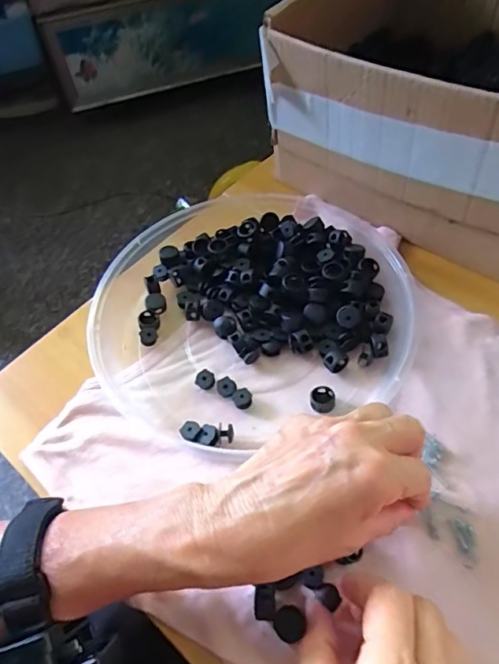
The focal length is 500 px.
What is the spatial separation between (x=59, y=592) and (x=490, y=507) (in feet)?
0.802

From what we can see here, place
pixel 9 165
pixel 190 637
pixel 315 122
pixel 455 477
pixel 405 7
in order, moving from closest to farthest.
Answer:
pixel 190 637 < pixel 455 477 < pixel 315 122 < pixel 405 7 < pixel 9 165

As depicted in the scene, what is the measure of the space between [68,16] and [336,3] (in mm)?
1027

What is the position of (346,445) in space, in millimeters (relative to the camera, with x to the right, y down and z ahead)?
(46, 54, 240)

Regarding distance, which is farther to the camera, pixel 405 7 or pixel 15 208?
pixel 15 208

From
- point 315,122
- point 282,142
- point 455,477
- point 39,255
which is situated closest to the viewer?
point 455,477

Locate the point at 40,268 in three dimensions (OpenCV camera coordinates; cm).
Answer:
(-48.9, -14.9, 117.8)

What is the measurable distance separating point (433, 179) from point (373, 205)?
0.072 m

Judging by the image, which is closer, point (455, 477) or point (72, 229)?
point (455, 477)

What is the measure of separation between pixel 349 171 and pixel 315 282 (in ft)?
0.360

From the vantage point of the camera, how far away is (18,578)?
0.245 metres

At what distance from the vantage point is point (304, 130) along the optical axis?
1.367 feet

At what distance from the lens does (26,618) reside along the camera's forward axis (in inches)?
9.64

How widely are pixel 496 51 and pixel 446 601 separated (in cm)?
44.9

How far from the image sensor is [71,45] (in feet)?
4.125

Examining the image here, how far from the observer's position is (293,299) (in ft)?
1.255

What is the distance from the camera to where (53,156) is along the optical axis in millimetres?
1371

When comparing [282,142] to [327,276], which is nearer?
[327,276]

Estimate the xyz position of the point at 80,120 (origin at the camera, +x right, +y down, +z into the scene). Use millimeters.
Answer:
(-472, -591, 1393)

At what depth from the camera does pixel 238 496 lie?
24.2 cm

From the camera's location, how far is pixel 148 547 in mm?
237

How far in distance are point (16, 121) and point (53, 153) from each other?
16.9 cm

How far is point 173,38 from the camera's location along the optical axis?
50.85 inches
